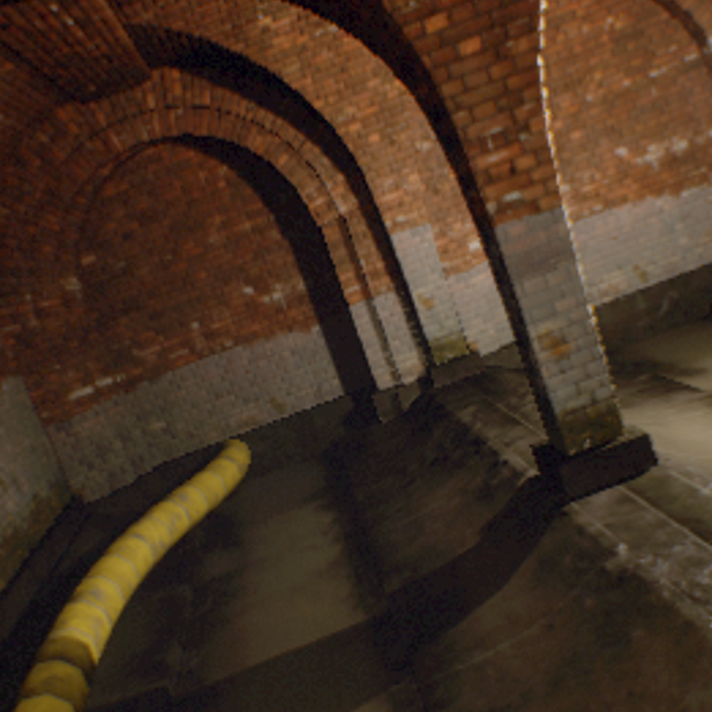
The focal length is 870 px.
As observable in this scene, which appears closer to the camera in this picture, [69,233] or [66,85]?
[66,85]

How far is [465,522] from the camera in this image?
21.7 feet

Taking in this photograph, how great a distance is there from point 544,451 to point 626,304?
5477 mm

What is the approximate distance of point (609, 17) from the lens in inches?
420

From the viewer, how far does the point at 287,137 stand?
1000 centimetres

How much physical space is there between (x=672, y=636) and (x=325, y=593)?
3.37 m

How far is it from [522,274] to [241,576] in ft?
12.9

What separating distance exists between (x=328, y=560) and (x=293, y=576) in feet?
1.11

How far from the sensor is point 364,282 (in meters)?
10.5

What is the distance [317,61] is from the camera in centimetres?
907

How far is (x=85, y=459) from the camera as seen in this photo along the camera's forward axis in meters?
10.2

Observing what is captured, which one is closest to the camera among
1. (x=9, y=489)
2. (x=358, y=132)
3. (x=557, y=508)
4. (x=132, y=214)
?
(x=557, y=508)

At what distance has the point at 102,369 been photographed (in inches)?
414

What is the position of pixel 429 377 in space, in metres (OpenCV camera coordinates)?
(0.85, 0.30, 10.35)

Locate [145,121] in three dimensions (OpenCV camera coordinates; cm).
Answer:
(-237, -258, 993)

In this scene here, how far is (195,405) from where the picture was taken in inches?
432

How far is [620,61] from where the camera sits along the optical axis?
10738 millimetres

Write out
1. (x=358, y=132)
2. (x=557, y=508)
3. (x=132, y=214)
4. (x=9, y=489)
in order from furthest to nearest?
(x=132, y=214)
(x=358, y=132)
(x=9, y=489)
(x=557, y=508)

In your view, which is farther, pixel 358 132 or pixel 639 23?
pixel 639 23

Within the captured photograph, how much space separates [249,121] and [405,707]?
711 centimetres

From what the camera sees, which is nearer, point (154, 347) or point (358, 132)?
point (358, 132)

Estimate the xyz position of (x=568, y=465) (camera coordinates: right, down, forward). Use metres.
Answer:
(1.38, 0.74, 5.72)

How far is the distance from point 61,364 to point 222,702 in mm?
5682
